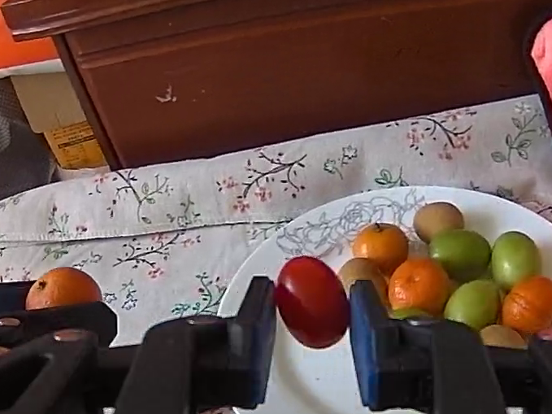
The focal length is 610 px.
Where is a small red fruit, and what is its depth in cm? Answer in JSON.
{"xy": [313, 311], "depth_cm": 13.3}
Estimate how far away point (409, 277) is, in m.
0.30
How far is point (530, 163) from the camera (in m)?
0.38
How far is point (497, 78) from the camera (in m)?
0.39
